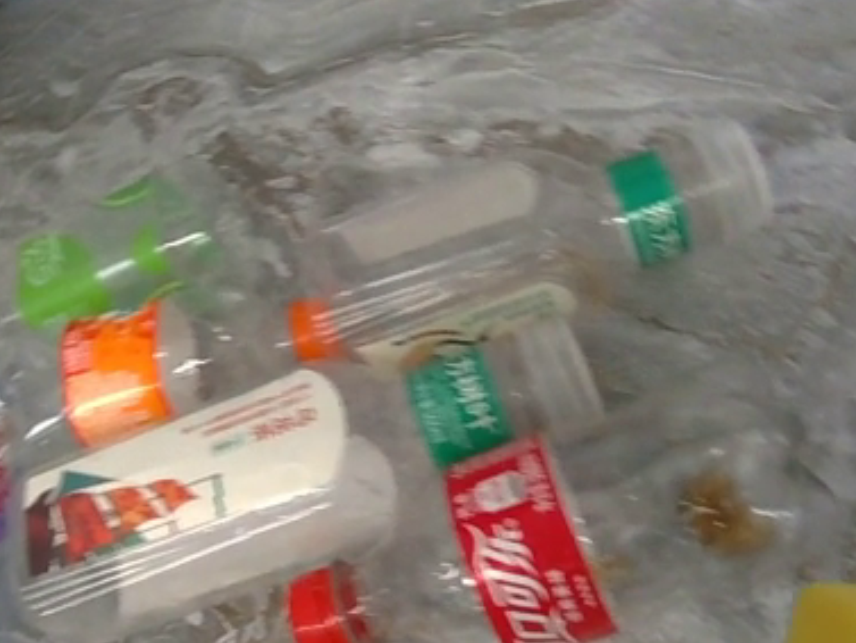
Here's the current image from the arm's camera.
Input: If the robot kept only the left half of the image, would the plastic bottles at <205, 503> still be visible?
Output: Yes.
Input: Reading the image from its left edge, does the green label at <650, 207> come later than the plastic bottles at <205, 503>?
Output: Yes.
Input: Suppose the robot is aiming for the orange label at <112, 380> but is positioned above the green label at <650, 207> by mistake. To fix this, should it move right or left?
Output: Left.
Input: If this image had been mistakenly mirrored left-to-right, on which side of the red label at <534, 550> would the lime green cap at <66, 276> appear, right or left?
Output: Right.
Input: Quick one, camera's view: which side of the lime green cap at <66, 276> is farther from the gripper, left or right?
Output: Left.
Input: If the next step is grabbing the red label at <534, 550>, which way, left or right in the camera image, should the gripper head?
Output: Right.
